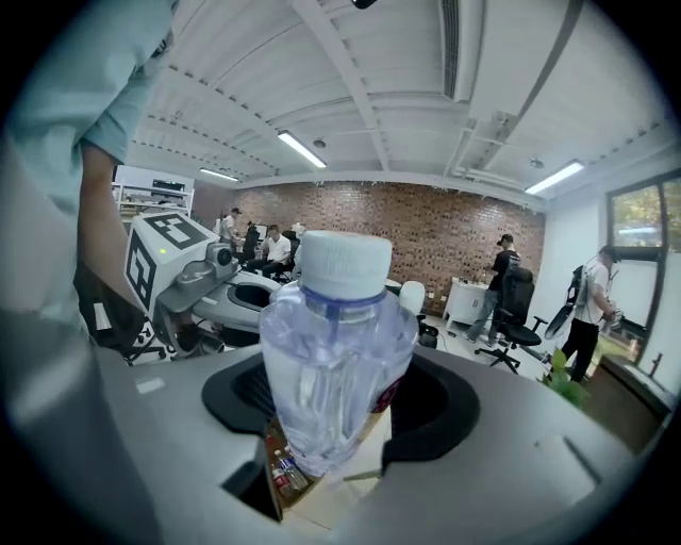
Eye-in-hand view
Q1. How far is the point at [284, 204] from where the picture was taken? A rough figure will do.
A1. 4.1 m.

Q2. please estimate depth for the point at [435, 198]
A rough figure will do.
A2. 2.7 m.

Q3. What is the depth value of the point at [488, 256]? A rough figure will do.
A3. 2.4 m.

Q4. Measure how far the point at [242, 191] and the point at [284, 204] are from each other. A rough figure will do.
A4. 2.3 m.

